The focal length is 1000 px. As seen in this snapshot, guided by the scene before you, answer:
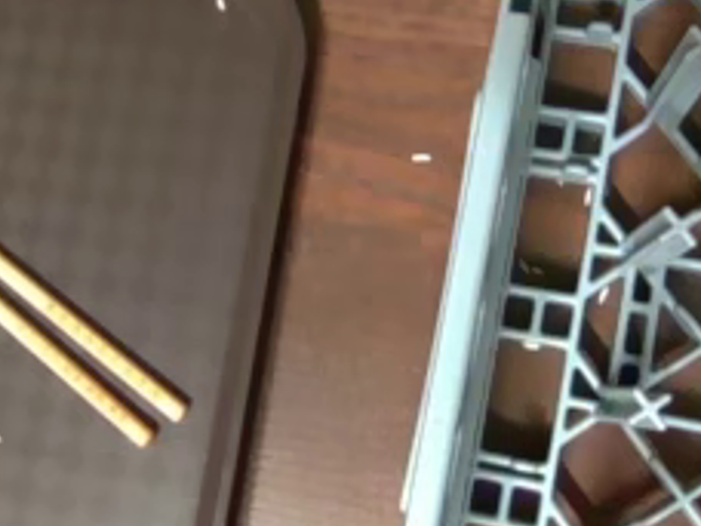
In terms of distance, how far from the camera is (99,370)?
39.6cm

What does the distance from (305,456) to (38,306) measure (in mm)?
126

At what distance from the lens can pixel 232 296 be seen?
0.393 m

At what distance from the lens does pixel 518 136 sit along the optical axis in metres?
0.325

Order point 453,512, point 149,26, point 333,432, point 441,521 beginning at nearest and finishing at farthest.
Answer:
point 441,521
point 453,512
point 333,432
point 149,26

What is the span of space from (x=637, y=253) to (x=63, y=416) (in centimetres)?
22.9

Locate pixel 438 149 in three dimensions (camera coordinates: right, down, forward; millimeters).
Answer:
(33, -44, 394)

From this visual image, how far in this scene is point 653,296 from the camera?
360 mm

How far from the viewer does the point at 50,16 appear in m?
0.419

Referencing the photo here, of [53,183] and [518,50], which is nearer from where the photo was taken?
[518,50]

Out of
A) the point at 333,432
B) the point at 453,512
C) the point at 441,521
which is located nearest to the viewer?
the point at 441,521

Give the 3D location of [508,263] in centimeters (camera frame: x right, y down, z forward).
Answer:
(5.5, 0.0, 36.0)

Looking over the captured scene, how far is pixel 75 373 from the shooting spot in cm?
39.5

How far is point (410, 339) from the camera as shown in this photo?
15.19 inches

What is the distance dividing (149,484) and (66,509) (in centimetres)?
3.6

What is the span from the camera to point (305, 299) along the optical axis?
393 millimetres

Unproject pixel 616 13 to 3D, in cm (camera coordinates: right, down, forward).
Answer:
(9.8, -9.3, 38.0)

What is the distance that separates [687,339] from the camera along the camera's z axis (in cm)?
36.1

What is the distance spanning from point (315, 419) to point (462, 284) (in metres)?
0.123

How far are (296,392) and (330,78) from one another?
12.6 centimetres

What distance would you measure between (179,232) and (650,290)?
18.0 cm
